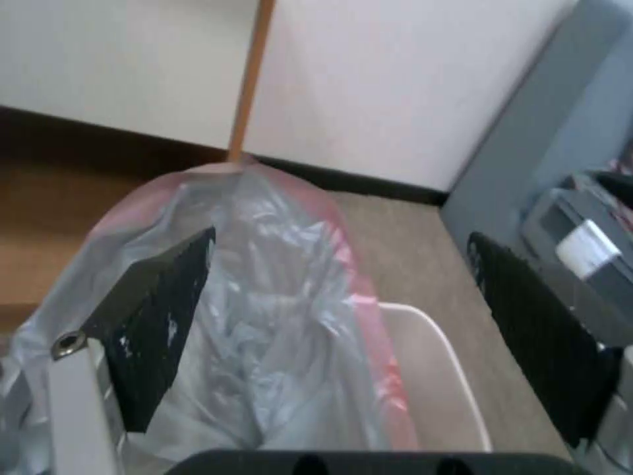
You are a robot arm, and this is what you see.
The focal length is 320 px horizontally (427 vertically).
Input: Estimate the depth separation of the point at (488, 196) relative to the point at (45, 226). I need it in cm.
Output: 52.7
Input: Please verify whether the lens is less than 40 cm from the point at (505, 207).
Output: no
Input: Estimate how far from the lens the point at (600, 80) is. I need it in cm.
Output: 74.4
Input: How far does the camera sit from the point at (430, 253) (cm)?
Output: 95.6
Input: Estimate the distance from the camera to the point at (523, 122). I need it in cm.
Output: 90.0
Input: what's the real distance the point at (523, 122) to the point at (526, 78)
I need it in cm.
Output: 9.6
